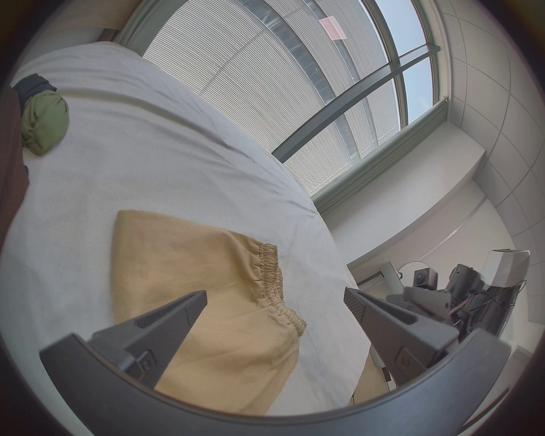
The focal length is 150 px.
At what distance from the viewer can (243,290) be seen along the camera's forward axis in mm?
196

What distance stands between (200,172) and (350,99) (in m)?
1.42

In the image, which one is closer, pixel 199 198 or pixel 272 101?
pixel 199 198

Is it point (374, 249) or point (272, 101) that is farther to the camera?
point (374, 249)

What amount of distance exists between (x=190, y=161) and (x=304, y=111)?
1250mm

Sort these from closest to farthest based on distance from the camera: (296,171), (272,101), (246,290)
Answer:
(246,290)
(272,101)
(296,171)

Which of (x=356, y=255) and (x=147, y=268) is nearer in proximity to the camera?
(x=147, y=268)

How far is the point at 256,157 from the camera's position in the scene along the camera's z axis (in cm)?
73.9

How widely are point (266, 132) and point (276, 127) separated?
9.7cm

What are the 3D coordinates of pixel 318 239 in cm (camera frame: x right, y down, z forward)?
(23.2, 11.0, 72.2)

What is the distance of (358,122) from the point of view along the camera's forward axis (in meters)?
1.21

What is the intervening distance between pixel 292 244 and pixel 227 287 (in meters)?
0.30

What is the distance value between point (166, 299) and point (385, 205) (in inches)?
83.47

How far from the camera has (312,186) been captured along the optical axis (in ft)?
5.79

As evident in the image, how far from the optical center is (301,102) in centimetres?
104.0

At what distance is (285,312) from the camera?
0.20 metres

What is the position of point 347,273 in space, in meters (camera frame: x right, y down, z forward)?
(0.453, 0.335, 0.797)

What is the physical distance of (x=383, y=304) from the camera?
2.26 inches

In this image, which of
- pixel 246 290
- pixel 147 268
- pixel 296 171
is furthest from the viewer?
pixel 296 171

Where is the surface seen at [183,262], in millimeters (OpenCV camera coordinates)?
(-99, 50, 144)

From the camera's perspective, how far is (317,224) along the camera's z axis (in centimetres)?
94.1

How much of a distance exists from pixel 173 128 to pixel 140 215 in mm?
307

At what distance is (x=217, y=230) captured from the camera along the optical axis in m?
0.20
